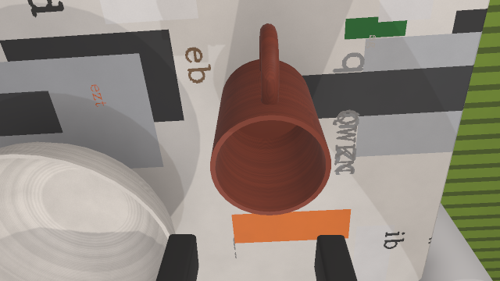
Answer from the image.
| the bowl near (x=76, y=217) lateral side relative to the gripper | left |
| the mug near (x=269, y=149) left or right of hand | right |
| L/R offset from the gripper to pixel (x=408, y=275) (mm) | right 164 |
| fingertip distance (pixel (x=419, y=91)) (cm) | 21 |
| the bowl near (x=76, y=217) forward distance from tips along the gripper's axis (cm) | 16 |
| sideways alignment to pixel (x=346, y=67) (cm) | right 7 |
